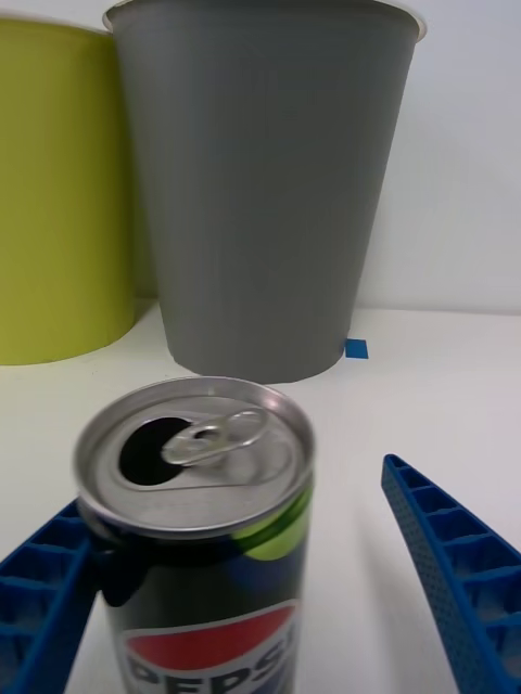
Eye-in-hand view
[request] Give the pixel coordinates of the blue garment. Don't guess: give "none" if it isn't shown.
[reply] none
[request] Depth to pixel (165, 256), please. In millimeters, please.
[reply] The camera is 297 mm from pixel (165, 256).
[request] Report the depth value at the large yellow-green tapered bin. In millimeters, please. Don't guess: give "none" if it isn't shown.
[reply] I'd say 296 mm.
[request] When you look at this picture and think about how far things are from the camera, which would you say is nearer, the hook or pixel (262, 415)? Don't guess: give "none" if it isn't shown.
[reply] none
